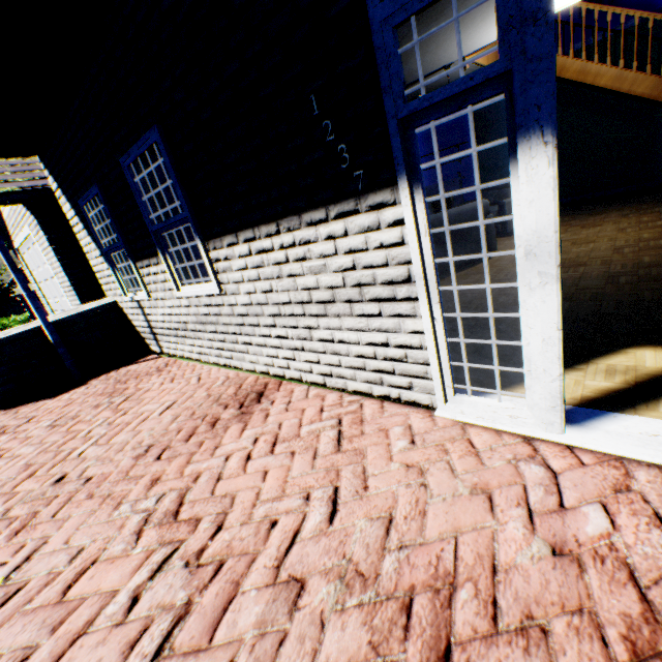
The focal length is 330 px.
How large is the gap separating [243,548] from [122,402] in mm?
3087

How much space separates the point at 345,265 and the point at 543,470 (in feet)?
5.53

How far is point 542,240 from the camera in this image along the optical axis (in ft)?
4.95

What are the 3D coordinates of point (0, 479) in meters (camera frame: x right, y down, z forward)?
(-3.00, 1.35, 3.00)

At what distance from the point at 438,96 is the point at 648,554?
7.00 feet

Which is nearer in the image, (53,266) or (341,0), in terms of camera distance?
(341,0)

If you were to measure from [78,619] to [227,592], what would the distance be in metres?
0.76

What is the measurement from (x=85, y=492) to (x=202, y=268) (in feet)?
8.68

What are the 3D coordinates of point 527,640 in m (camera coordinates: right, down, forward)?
(0.69, 1.09, 1.16)

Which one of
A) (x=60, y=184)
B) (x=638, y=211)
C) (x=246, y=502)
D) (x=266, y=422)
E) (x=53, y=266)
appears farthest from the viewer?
(x=53, y=266)

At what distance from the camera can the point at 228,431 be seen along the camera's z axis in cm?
288

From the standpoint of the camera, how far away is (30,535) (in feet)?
7.33

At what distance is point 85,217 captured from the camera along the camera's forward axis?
5.21 meters

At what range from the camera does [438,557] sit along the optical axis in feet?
4.90

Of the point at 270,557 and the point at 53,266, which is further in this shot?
the point at 53,266

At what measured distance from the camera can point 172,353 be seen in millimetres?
5301

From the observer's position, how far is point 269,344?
3381 mm

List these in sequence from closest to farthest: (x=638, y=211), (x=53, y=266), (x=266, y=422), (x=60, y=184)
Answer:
(x=266, y=422), (x=60, y=184), (x=638, y=211), (x=53, y=266)

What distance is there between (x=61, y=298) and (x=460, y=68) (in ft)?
36.0

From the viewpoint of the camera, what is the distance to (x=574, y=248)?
16.5 ft

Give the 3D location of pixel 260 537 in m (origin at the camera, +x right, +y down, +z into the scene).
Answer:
(-0.39, 1.12, 1.80)

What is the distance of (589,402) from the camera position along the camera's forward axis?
6.61 feet

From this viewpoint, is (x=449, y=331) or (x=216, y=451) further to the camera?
(x=449, y=331)
